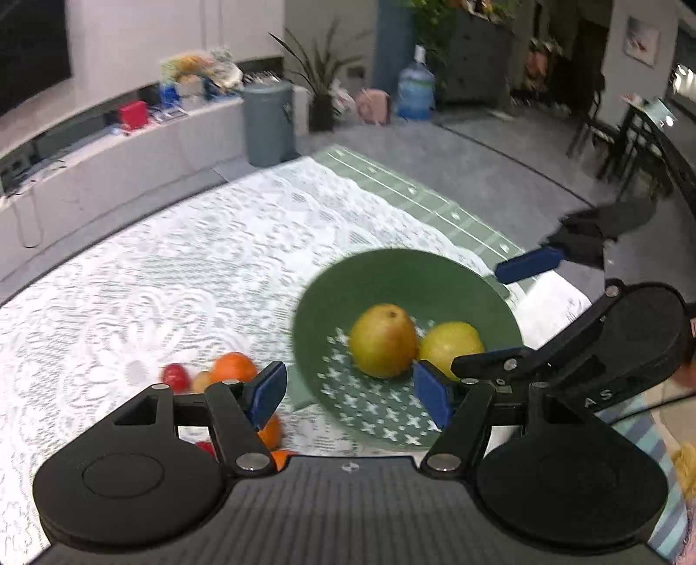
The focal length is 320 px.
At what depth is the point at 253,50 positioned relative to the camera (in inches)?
55.39

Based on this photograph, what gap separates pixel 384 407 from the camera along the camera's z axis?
28.6cm

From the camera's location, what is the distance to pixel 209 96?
136.4cm

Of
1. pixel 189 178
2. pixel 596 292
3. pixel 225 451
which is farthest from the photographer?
pixel 189 178

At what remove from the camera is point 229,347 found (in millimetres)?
320

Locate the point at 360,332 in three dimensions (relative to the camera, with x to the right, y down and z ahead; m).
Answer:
(0.010, 0.036, 0.275)

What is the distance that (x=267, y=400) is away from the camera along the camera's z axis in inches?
4.39

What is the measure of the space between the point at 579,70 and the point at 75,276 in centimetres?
562.7

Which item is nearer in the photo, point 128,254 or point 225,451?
point 225,451

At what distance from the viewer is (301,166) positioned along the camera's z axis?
0.602 meters

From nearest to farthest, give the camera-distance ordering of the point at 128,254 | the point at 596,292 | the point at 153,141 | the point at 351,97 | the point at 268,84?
the point at 128,254 < the point at 596,292 < the point at 153,141 < the point at 268,84 < the point at 351,97

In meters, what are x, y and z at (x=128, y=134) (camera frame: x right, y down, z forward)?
(-1.014, -0.716, 1.111)

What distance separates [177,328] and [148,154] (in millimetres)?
1301

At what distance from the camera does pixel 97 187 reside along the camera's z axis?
1080 mm

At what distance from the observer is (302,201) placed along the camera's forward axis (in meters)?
0.514

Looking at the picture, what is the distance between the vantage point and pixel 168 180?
4.368 feet

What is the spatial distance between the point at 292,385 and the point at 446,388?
128 mm

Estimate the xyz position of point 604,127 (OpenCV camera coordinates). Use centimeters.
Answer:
(207.7, -131.9, 177.1)

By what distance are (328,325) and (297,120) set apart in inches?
65.88

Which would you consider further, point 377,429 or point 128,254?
point 128,254

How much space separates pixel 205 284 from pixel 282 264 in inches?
4.04

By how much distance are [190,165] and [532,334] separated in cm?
157.3

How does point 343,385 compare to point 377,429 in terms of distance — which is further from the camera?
point 343,385
